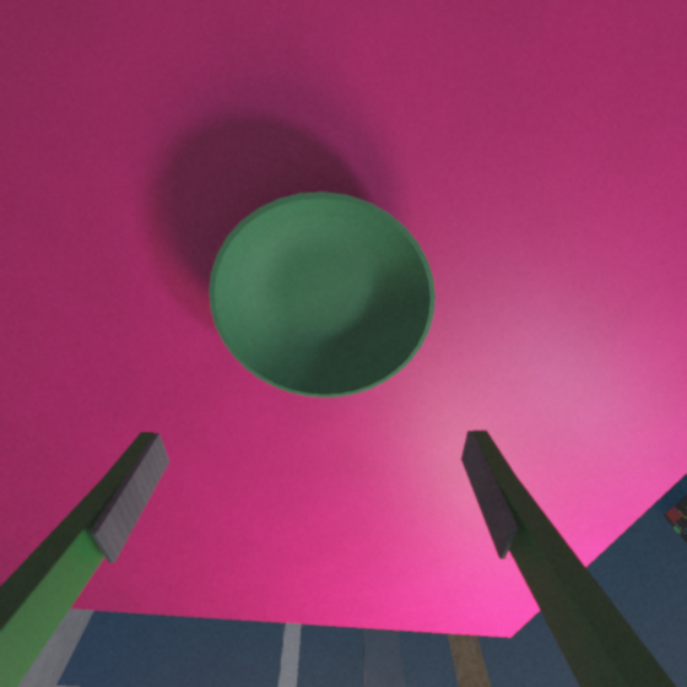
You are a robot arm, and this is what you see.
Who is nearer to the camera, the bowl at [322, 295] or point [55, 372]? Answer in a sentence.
Of the two, the bowl at [322, 295] and point [55, 372], the one nearest the camera is the bowl at [322, 295].

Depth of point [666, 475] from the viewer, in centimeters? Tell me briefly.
Point [666, 475] lies at roughly 34 cm from the camera.

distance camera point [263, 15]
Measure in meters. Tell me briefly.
Measured from the camera, point [263, 15] is 0.16 m away.

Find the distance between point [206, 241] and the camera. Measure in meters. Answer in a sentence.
The estimated depth of point [206, 241] from the camera is 0.22 m.

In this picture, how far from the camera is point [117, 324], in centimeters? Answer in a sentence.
From where the picture was taken, point [117, 324] is about 25 cm away.

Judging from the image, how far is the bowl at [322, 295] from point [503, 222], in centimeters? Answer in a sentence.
Between the bowl at [322, 295] and point [503, 222], the distance is 12 cm.

